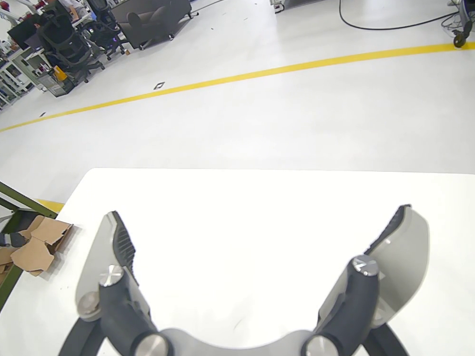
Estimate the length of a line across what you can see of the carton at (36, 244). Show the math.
True span ≈ 14.6 cm
Edge pixels: (23, 270), (51, 218)
Span in the image = sqrt((51 - 23)^2 + (270 - 218)^2) = 59 px
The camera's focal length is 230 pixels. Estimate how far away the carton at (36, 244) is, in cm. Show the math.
Distance = focal length * true span / span in the image = 230 * 14.6 / 59 = 56.9 cm
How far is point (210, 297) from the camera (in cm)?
38.4
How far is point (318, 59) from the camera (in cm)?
172.4
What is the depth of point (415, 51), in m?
1.404
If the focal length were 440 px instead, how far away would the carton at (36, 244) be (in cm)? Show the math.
Distance = focal length * true span / span in the image = 440 * 14.6 / 59 = 108.9 cm
